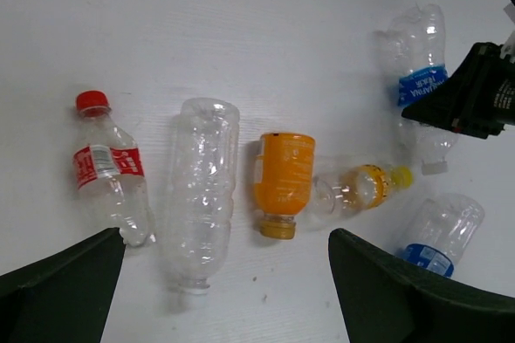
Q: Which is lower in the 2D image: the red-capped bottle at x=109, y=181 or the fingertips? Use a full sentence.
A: In the 2D image, the fingertips appear lower than the red-capped bottle at x=109, y=181.
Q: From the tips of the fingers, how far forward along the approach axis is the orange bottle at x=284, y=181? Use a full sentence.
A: Ignoring sideways offset, the orange bottle at x=284, y=181 is ahead of the fingertips along the approach axis by 15.9 cm.
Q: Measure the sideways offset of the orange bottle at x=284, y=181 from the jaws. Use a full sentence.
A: The left/right displacement of the orange bottle at x=284, y=181 relative to the tool tip is 5.5 cm right.
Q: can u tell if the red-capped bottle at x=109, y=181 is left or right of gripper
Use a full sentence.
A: With the gripper as reference, the red-capped bottle at x=109, y=181 sits to the left.
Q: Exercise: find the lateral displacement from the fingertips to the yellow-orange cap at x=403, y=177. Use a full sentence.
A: The left/right displacement of the yellow-orange cap at x=403, y=177 relative to the tool tip is 22.2 cm right.
